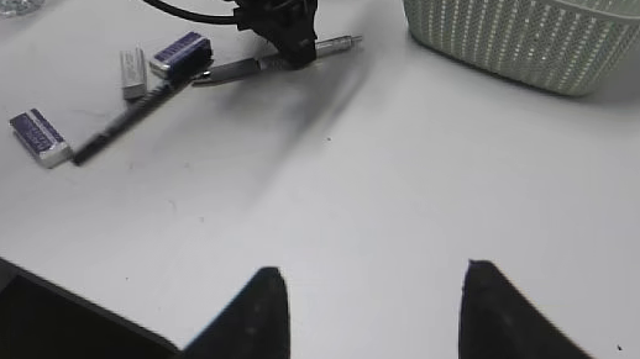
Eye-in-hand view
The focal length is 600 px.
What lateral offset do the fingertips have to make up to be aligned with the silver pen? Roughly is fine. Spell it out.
left by ten centimetres
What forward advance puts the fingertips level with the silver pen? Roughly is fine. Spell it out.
thirty-eight centimetres
